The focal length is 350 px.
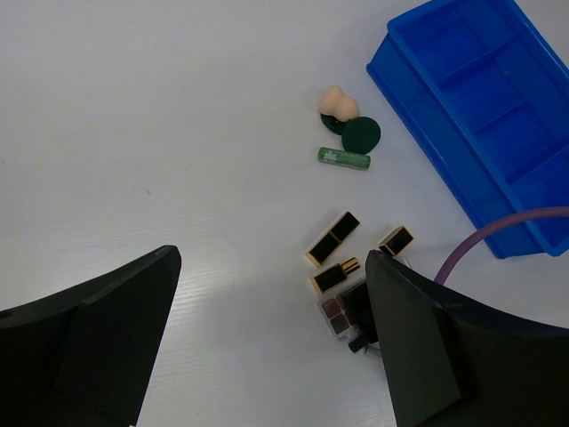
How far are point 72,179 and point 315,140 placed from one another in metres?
0.30

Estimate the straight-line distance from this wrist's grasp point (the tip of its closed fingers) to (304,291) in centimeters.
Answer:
28.6

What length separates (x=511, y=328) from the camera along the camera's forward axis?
6.6 cm

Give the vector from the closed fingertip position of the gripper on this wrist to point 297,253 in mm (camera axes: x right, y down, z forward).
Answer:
(22, 28, 283)

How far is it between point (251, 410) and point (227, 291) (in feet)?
0.44

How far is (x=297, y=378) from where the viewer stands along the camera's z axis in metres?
0.40

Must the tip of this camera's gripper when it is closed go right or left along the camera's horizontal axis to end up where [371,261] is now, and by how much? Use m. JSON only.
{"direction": "right", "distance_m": 0.042}

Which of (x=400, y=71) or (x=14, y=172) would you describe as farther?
(x=400, y=71)

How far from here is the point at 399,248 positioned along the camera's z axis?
1.433 feet

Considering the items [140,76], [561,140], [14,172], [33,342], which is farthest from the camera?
[561,140]

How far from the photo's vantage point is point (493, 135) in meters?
0.52

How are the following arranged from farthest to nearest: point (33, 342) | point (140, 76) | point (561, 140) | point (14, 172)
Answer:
point (561, 140) > point (140, 76) > point (14, 172) > point (33, 342)

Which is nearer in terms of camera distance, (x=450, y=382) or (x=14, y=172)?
(x=450, y=382)

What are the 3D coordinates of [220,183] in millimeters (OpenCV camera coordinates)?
(-80, -41, 436)

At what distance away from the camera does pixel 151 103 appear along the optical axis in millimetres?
445

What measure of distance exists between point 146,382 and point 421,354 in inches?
3.57

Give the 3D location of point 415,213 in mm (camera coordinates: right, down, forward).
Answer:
(178, -5, 472)

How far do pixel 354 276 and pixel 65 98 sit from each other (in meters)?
0.42

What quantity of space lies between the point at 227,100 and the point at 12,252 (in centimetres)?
30.8

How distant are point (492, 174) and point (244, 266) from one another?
31.2 centimetres

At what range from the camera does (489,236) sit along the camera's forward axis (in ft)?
1.53

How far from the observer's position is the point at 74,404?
7.8cm

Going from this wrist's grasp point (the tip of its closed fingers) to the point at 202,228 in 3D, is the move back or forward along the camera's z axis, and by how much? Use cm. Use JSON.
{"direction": "forward", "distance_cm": 27.1}

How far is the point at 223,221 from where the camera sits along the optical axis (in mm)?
426

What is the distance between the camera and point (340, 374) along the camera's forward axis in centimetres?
40.9

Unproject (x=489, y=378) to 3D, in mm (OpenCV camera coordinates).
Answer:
(36, 28, 61)

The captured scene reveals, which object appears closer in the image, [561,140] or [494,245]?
[494,245]
